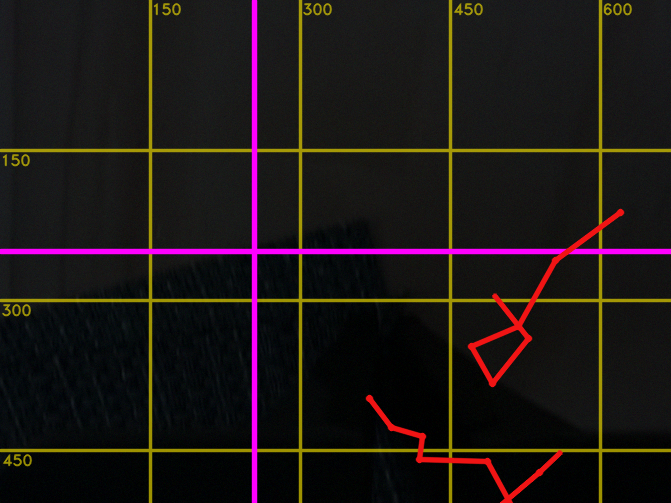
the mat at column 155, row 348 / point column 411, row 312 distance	0.053 m
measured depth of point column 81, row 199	0.088 m
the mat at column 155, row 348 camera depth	0.094 m
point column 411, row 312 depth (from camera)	0.090 m
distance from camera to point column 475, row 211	0.084 m
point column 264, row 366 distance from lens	0.094 m
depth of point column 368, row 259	0.088 m
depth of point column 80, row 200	0.088 m
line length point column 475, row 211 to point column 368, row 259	0.022 m
